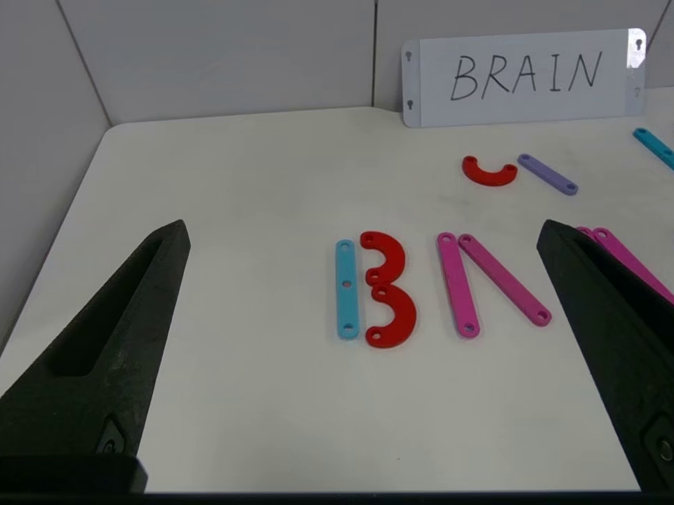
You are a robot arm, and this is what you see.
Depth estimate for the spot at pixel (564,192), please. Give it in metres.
0.527m.
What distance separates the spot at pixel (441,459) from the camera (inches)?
13.5in.
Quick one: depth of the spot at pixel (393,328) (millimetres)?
410mm.
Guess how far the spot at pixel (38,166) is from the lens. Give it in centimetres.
52.3cm.
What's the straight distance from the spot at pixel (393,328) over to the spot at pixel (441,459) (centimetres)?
11.4cm.
